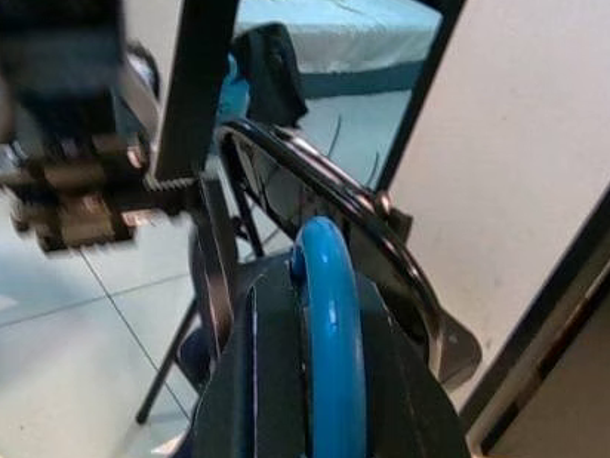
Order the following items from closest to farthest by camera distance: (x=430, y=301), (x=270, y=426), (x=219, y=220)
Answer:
(x=270, y=426)
(x=219, y=220)
(x=430, y=301)

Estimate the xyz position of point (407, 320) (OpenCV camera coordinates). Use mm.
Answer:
(128, 115, 757)

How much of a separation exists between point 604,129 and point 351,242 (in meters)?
0.409

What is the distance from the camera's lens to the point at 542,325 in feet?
3.128

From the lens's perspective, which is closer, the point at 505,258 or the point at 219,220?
the point at 219,220

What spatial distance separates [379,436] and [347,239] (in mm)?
690

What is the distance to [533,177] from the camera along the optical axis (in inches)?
36.68

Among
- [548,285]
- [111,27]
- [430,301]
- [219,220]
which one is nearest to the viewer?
[111,27]

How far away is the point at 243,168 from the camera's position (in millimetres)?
867

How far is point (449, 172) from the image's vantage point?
40.69 inches

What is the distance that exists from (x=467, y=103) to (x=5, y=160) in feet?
2.948

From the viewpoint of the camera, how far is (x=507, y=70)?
36.79 inches

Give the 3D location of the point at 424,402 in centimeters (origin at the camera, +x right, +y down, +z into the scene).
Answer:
(1.5, 2.2, 7.6)

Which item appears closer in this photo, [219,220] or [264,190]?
[219,220]

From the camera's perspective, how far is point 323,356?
0.230 ft

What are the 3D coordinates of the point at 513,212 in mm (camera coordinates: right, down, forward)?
(329, -26, 961)

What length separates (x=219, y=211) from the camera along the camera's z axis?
0.211m

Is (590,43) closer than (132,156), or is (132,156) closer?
(132,156)

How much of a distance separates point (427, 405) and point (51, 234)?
165 millimetres

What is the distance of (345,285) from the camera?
7.7cm

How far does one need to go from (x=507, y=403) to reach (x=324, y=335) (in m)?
1.132

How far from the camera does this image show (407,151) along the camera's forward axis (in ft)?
3.572
